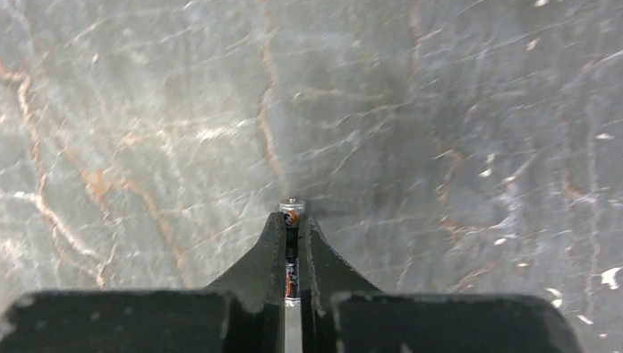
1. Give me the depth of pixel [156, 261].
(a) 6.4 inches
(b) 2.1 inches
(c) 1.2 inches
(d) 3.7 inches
a
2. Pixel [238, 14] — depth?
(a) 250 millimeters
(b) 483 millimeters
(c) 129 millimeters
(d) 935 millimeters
c
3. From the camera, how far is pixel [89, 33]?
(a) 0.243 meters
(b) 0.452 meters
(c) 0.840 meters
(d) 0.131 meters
d
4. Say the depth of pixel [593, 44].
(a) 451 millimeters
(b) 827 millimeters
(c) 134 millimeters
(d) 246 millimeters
c
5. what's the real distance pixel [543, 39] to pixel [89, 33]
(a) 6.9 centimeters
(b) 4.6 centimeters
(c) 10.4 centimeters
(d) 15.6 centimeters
d
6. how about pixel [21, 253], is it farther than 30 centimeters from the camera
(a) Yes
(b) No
b
